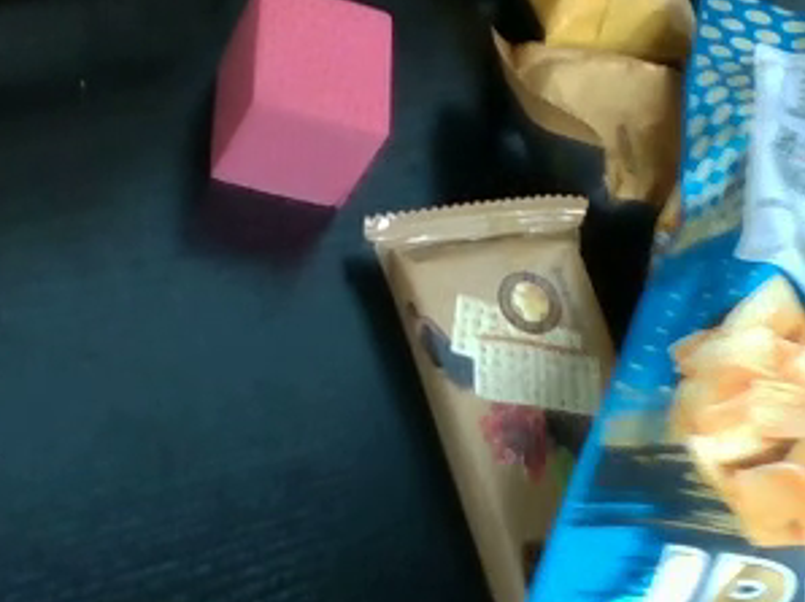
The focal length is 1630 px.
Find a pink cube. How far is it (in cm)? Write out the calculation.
Location: (303, 87)
Opposite edges: (219, 72), (390, 115)
Size in the image = √((390 − 219)² + (115 − 72)²) = 176 px
Real size ≈ 4.7 cm
Distance = focal length × real size ÷ size in the image = 1630 × 4.7 ÷ 176 = 43.5 cm
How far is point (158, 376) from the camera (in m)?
0.402
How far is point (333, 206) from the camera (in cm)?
44.0
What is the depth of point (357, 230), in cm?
43.9
